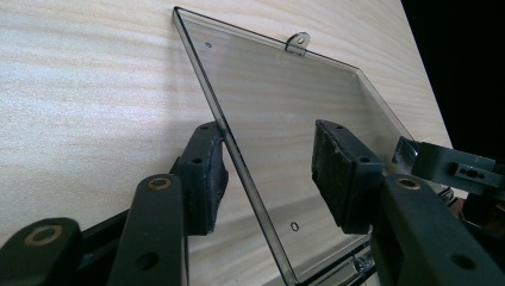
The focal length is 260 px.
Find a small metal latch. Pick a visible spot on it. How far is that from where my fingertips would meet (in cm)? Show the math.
Where the fingertips would meet: pixel (275, 147), depth ≈ 11.2 cm
Small metal latch: pixel (297, 43), depth ≈ 17.6 cm
Ahead = object depth - fingertip depth = 17.6 - 11.2 = 6.4 cm
Right of the fingertips ≈ 2.1 cm
Down from the fingertips ≈ -7.0 cm
Straight-line distance = √(ahead² + right² + down²) = √(6.4² + 2.1² + (-7.0)²) = 9.7 cm
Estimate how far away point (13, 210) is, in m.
0.070
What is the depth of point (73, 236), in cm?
5.5
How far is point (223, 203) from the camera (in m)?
0.110
